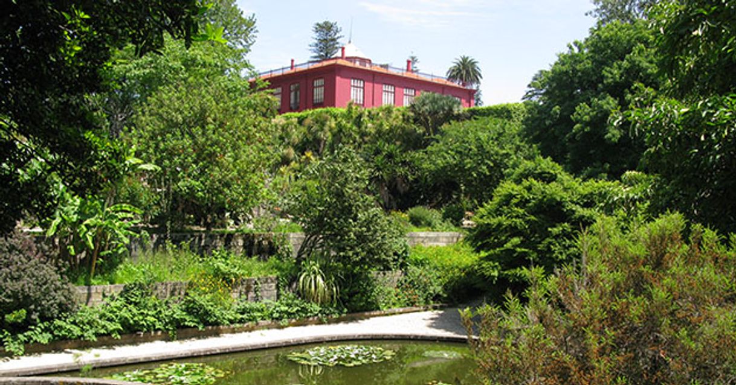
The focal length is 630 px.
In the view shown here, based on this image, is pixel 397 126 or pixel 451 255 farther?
pixel 397 126

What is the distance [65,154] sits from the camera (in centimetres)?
460

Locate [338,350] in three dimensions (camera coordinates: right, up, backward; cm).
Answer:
(-59, -321, -1280)

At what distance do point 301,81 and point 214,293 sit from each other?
32712 millimetres

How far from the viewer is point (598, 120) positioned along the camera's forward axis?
65.2ft

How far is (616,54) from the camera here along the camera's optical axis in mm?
21188

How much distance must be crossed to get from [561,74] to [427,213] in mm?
7304

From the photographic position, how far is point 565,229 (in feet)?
49.4

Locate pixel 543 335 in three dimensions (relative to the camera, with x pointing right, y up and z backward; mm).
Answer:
(1357, -1109, -4875)

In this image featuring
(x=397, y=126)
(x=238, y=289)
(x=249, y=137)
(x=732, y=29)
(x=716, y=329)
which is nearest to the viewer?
(x=716, y=329)

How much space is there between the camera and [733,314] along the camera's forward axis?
426 cm

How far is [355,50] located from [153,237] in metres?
36.3

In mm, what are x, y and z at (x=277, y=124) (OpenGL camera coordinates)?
(-4723, 3585, -32969)

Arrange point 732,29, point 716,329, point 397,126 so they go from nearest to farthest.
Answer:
point 716,329 < point 732,29 < point 397,126

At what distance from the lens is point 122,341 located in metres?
12.5

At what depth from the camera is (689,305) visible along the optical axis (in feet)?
14.6

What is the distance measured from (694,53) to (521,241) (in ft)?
28.8

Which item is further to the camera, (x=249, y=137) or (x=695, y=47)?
(x=249, y=137)

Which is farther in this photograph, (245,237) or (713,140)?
(245,237)

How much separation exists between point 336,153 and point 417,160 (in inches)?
507

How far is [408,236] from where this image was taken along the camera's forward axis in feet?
68.0

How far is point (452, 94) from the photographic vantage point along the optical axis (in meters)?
48.8

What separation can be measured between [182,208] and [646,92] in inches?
488
